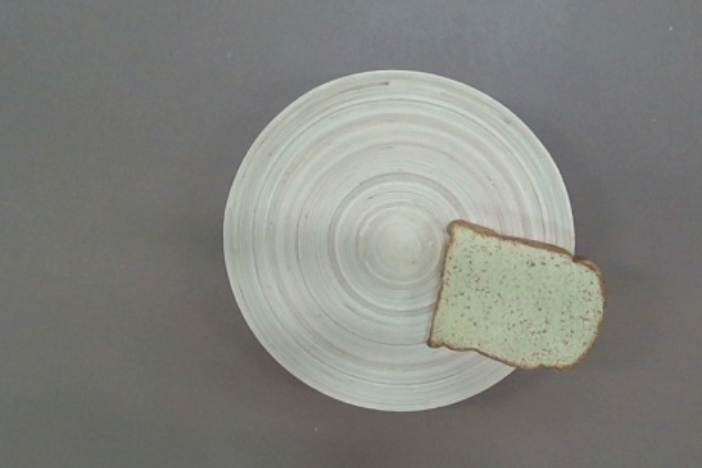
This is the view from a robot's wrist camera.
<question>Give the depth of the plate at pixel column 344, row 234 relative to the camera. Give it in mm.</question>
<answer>The depth is 536 millimetres.</answer>
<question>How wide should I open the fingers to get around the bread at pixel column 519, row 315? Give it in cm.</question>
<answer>13.9 centimetres</answer>
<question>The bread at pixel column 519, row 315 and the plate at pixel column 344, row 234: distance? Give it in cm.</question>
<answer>Roughly 17.1 centimetres in a straight line.</answer>
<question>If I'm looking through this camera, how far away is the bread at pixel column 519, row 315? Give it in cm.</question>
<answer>Somewhere near 51.2 centimetres.</answer>
